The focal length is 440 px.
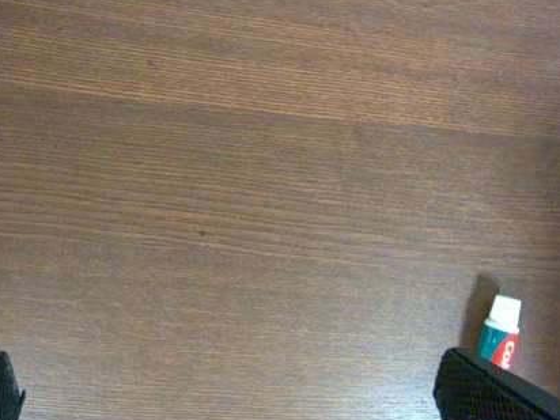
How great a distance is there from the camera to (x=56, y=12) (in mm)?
299

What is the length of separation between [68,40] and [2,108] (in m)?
0.068

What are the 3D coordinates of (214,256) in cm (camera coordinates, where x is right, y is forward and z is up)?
(-4.8, 31.7, -3.3)

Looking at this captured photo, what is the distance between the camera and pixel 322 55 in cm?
32.8

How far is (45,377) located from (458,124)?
356 millimetres

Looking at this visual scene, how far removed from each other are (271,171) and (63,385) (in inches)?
8.53

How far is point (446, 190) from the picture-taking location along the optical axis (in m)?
0.343

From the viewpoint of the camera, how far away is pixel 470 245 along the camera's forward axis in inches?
13.62

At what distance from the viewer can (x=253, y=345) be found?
0.322 m

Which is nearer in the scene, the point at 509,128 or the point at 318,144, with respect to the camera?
the point at 318,144

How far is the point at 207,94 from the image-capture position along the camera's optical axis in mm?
315

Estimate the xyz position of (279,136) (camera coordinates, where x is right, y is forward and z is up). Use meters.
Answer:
(-0.001, 0.323, 0.053)

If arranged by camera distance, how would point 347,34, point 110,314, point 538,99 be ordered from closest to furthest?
1. point 110,314
2. point 347,34
3. point 538,99

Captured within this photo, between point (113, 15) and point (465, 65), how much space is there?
260 mm

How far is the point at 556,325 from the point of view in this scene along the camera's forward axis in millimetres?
357

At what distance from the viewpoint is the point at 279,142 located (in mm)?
323

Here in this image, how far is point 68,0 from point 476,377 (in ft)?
1.106

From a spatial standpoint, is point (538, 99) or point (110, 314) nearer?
point (110, 314)

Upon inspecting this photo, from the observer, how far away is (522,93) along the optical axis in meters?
0.351

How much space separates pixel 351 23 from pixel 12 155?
262mm

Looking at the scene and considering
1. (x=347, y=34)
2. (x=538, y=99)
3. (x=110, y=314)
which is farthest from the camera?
(x=538, y=99)

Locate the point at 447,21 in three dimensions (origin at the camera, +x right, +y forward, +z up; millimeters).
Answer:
(123, 342, 140)

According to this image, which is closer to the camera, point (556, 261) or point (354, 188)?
point (354, 188)
